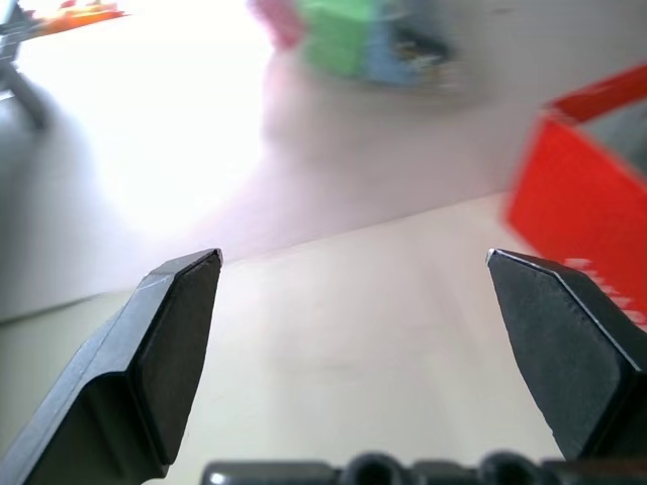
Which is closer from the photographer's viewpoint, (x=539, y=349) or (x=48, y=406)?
(x=48, y=406)

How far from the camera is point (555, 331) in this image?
75 mm

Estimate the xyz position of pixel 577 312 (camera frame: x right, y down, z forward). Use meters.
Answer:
(0.044, 0.012, 0.069)

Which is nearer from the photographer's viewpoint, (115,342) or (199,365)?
(115,342)

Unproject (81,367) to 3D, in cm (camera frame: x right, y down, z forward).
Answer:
(-3.7, 1.9, 6.0)

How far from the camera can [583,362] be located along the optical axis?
0.219ft

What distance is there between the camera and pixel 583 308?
0.224 ft

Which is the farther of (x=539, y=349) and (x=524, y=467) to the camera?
(x=539, y=349)

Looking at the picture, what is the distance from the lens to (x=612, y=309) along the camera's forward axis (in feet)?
0.221

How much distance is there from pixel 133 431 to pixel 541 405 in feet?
0.249

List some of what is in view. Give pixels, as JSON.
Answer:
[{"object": "box", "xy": [580, 217]}]

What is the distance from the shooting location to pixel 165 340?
68mm

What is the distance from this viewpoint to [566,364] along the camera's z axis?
71mm

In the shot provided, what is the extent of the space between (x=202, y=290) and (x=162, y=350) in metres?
0.024

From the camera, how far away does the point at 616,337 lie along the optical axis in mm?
62

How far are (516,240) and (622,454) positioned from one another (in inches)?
6.97

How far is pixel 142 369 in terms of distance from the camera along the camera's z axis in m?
0.060
